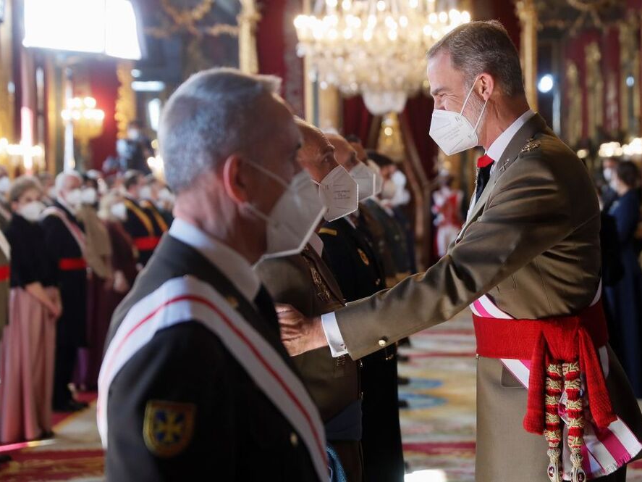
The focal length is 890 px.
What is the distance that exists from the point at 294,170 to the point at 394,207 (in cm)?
765

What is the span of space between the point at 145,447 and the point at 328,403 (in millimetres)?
1232

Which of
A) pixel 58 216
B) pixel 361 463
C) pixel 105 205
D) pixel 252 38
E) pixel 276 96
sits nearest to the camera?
pixel 276 96

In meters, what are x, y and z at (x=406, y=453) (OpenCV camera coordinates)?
(0.46, 1.15, 4.81)

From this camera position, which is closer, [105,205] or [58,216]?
[58,216]

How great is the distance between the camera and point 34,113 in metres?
11.9

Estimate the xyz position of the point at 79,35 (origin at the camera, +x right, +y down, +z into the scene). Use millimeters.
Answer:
(-3133, -2655, 11609)

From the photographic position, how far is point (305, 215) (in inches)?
55.5

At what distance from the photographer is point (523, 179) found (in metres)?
1.99

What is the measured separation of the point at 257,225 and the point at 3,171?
716cm

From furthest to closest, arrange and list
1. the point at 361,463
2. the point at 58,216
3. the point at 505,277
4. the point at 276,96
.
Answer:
the point at 58,216 > the point at 361,463 > the point at 505,277 > the point at 276,96

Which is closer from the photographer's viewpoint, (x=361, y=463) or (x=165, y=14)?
(x=361, y=463)

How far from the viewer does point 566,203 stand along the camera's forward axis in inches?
78.1

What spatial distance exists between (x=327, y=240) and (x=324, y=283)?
2.21ft

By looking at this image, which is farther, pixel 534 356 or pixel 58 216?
pixel 58 216

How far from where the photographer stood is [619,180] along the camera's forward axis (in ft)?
20.8

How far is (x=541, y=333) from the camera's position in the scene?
201 centimetres

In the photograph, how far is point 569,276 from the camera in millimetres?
2028

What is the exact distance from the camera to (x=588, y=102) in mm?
14639

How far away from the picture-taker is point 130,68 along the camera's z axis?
1347 centimetres

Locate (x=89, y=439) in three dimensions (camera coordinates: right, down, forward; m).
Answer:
(-1.38, 1.18, 5.32)

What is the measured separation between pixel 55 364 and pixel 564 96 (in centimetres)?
1164

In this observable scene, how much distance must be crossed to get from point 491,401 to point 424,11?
8894 millimetres
